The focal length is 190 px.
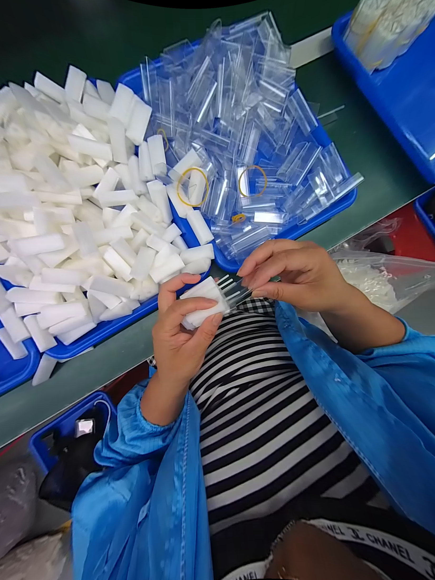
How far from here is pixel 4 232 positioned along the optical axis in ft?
0.666

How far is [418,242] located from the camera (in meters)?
0.636

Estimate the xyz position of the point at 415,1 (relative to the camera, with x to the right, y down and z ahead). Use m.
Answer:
(0.280, -0.407, 0.266)

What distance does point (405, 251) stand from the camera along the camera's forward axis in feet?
2.240

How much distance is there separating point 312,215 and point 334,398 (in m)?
0.249

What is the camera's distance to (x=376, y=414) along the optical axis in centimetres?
16.3

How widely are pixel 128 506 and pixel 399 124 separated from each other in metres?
0.941

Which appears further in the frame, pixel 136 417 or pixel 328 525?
pixel 136 417

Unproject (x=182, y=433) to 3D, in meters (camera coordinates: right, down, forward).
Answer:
(-0.041, 0.165, 0.217)

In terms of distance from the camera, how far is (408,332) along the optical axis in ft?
0.903

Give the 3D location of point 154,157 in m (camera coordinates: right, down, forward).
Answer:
(-0.085, -0.177, 0.252)

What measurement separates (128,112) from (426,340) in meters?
0.497

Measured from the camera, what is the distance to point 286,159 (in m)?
0.289

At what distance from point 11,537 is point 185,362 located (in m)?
1.311

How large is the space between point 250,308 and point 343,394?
0.837 ft

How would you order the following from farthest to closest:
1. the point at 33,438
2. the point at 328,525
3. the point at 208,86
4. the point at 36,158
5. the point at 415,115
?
the point at 33,438 > the point at 415,115 > the point at 208,86 > the point at 36,158 > the point at 328,525

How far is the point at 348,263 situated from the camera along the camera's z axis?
29.26 inches

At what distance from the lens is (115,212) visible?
0.846 feet

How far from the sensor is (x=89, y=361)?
0.847 m

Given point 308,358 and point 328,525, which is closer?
point 328,525

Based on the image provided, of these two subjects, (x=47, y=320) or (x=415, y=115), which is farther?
(x=415, y=115)

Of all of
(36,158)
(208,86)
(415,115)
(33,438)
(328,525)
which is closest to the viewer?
(328,525)

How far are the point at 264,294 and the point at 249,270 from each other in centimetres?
3.1
